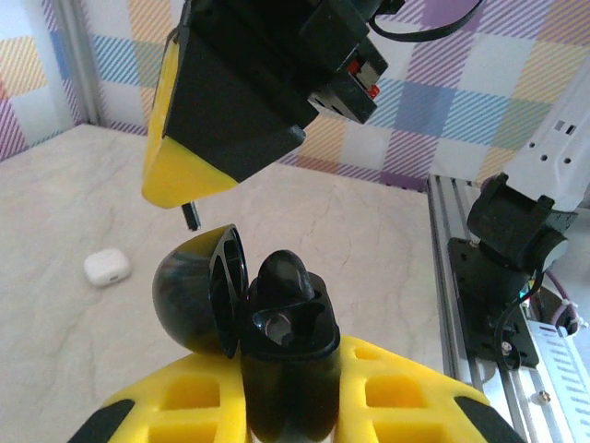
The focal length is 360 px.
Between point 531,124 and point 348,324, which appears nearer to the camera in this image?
point 348,324

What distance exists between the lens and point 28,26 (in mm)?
632

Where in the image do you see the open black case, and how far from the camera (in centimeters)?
(286, 337), 7.7 centimeters

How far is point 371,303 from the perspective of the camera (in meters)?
0.421

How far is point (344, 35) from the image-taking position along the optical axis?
114mm

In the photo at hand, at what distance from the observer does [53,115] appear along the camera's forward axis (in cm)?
71.7

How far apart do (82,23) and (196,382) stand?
855 millimetres

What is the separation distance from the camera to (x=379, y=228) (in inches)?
21.44

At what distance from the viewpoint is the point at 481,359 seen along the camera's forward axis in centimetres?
37.2

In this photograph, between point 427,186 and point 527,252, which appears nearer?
point 527,252

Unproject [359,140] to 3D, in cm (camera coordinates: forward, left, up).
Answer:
(70.8, -13.6, 16.0)

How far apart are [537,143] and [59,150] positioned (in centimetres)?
72.3

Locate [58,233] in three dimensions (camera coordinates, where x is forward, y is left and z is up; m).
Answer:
(0.469, 0.302, -0.013)

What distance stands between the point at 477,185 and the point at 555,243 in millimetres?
383

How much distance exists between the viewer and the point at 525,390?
13.64 inches

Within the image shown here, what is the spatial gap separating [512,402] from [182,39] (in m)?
0.398

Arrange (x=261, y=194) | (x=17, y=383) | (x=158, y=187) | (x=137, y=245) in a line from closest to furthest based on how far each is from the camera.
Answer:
(x=158, y=187)
(x=17, y=383)
(x=137, y=245)
(x=261, y=194)

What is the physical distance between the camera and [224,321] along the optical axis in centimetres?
7.2
